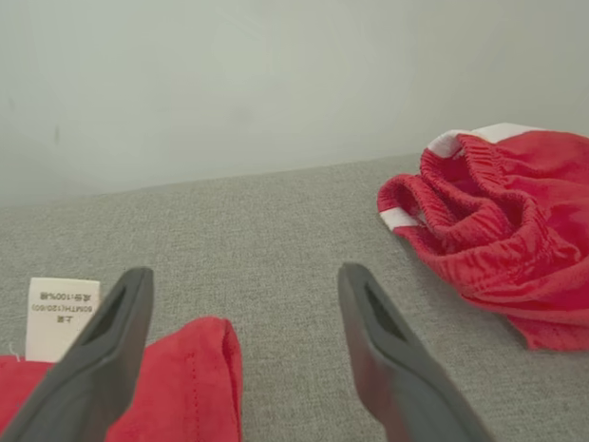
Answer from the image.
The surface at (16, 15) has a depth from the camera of 41.2 cm.
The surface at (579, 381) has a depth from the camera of 17.0 cm.
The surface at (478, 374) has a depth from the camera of 17.2 cm.
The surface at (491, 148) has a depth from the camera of 24.0 cm.
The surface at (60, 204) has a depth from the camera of 32.5 cm.
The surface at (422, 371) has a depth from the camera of 7.8 cm.
